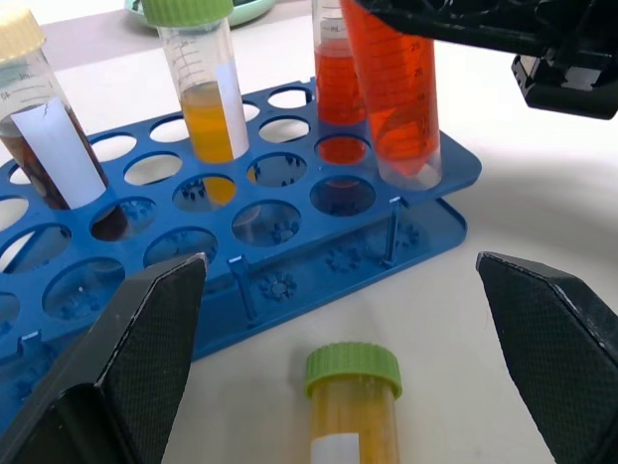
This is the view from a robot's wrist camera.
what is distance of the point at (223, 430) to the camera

0.148 meters.

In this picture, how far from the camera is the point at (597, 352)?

0.063 meters.

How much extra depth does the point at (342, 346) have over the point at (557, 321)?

0.080 meters.

